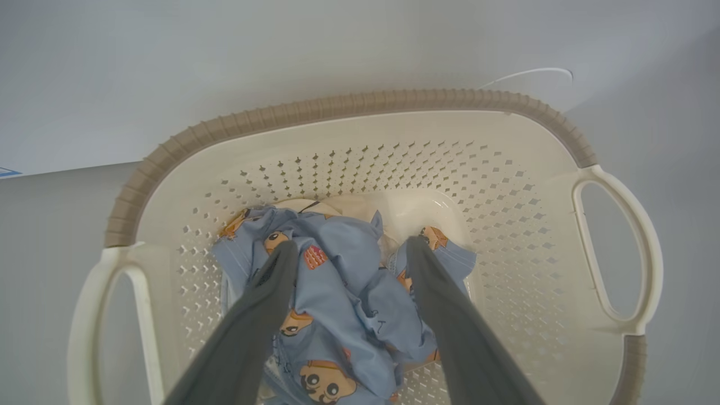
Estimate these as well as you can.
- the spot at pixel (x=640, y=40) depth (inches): 7
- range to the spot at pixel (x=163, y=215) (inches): 6
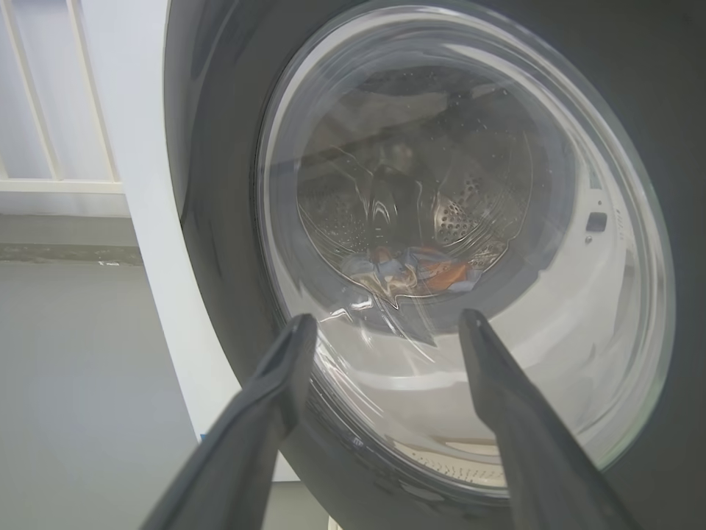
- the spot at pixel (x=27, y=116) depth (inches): 39
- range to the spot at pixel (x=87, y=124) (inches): 39
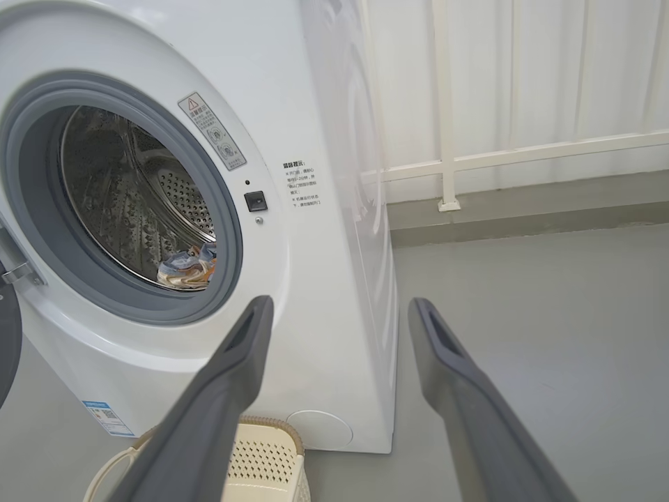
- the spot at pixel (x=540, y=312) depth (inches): 30
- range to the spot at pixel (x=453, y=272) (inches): 37
